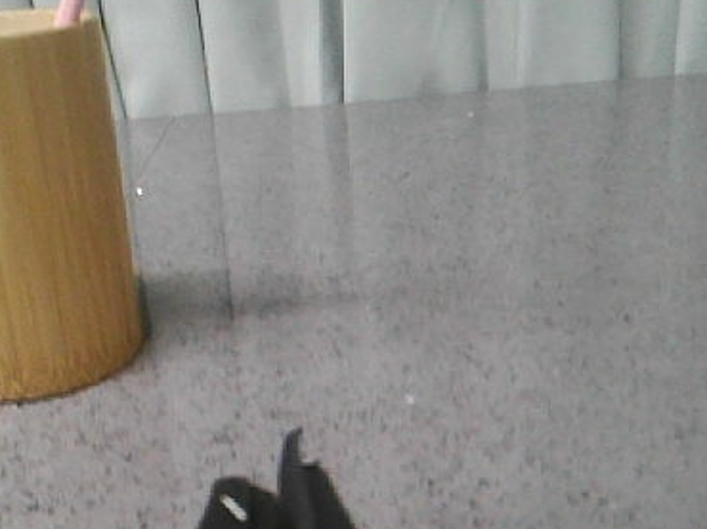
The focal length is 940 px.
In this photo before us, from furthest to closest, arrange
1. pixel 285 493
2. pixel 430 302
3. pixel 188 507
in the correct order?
1. pixel 430 302
2. pixel 188 507
3. pixel 285 493

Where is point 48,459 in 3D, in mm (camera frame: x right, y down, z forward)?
(-101, 65, 303)

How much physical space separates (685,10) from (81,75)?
22.01 inches

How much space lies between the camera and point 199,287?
43.0 centimetres

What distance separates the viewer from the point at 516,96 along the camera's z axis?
0.75 meters

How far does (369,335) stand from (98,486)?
130 mm

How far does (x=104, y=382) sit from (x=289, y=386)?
72 mm

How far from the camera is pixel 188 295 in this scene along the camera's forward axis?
16.68 inches

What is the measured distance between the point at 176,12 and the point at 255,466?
0.52 meters

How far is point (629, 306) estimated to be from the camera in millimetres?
390

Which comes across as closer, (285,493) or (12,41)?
(285,493)

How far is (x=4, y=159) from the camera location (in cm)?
30.6

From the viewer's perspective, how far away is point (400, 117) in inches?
27.81

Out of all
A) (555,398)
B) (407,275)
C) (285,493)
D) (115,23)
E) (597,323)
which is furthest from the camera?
(115,23)

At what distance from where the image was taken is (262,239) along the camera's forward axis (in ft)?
1.59

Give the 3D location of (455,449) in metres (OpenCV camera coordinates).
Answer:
(0.032, 0.058, 0.299)

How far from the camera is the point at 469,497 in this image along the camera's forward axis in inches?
10.86

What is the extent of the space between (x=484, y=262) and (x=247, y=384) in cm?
14.6

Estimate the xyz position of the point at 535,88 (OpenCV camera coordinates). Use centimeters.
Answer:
(14.2, -13.7, 76.3)

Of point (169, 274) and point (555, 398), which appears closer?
point (555, 398)

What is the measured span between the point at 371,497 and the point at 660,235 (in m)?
0.24

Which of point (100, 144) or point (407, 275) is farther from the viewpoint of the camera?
point (407, 275)

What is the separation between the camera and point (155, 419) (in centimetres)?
32.3
